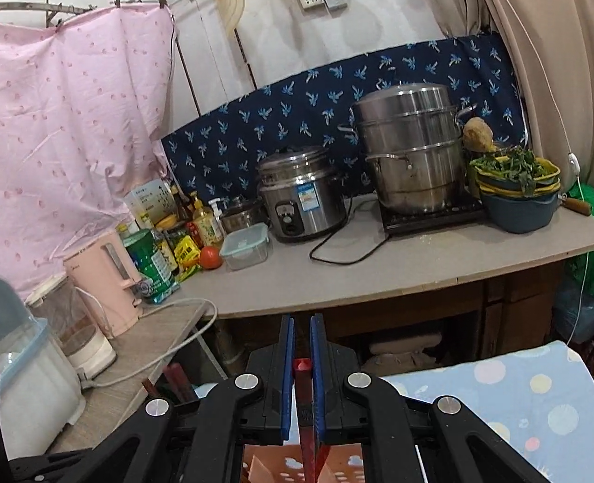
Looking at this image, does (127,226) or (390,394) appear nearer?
(390,394)

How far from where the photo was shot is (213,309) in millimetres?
670

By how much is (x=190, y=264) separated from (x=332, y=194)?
1.694 ft

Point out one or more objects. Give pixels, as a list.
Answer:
- red chopstick (306, 411)

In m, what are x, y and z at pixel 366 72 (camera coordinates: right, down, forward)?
(0.239, -0.594, 0.866)

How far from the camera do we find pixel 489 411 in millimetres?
257

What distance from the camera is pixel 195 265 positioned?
0.925 metres

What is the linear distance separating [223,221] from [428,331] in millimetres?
891

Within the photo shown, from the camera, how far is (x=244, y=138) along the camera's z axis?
1069 millimetres

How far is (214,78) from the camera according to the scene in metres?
1.077

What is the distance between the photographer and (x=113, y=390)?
42.1 centimetres

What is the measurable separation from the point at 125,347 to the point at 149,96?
3.210 ft

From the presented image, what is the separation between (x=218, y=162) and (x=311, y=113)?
17.06 inches

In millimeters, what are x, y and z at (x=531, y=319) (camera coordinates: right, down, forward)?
(694, 224, 621)

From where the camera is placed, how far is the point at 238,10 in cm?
71.1

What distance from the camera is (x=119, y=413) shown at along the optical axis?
363 millimetres

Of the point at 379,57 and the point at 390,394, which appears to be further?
the point at 379,57
